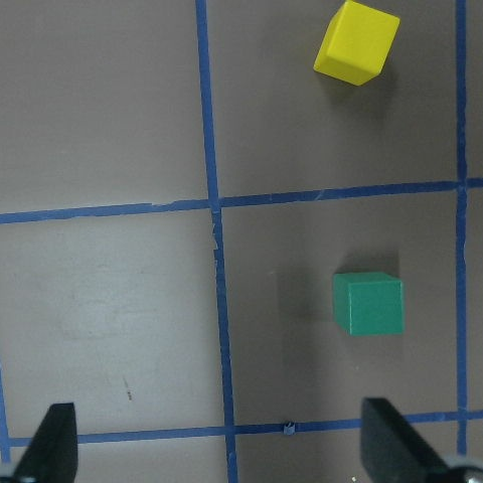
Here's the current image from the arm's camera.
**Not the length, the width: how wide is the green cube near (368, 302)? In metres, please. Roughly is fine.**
0.07 m

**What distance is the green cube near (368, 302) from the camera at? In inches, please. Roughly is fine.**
17 in

